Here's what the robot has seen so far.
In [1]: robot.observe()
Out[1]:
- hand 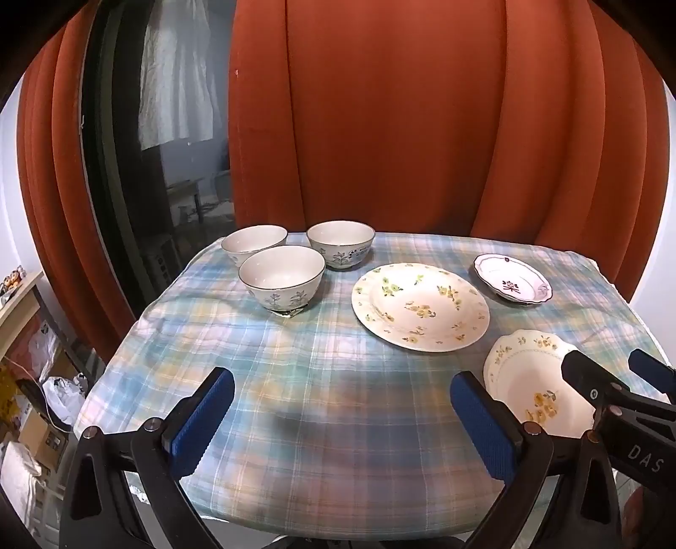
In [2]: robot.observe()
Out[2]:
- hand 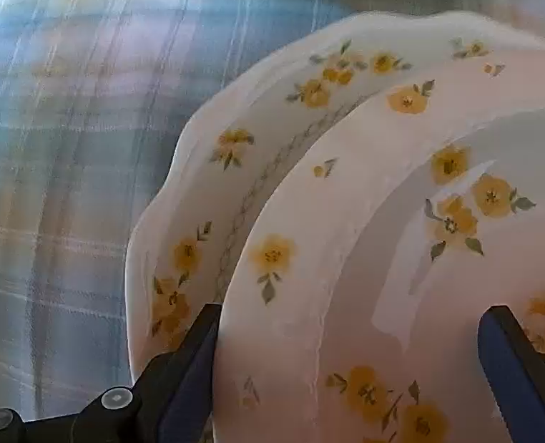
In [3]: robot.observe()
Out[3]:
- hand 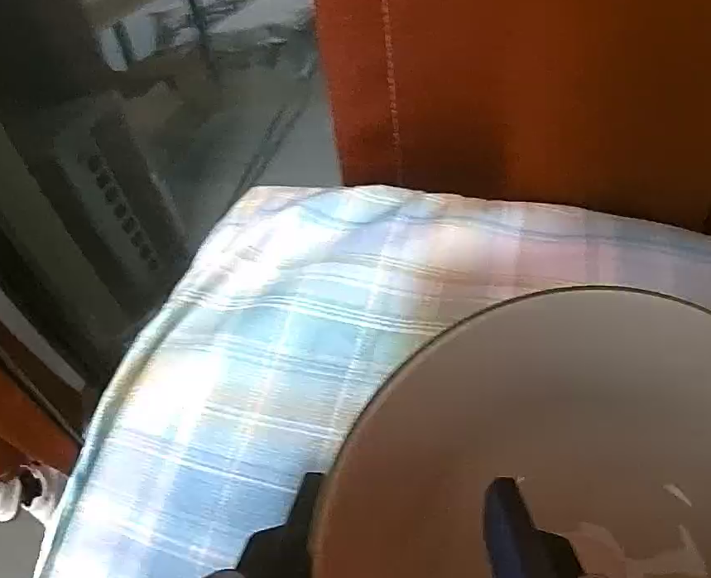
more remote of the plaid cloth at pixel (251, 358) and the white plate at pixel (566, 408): plaid cloth
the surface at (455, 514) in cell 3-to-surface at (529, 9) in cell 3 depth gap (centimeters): 6
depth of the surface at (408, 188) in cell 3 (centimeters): 28
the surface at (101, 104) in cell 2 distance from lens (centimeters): 17
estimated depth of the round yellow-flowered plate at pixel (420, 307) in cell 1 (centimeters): 38
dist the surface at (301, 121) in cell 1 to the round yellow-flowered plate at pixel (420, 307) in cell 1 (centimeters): 43
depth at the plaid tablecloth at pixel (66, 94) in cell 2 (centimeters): 17
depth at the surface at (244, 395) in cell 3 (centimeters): 19
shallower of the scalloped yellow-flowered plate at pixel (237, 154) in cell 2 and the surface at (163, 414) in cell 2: surface at (163, 414) in cell 2
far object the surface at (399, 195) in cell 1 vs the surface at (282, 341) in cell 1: surface at (399, 195) in cell 1
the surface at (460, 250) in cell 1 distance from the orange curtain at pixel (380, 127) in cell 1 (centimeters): 33
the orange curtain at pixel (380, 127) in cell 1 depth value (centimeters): 46
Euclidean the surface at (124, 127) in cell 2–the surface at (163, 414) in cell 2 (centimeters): 12
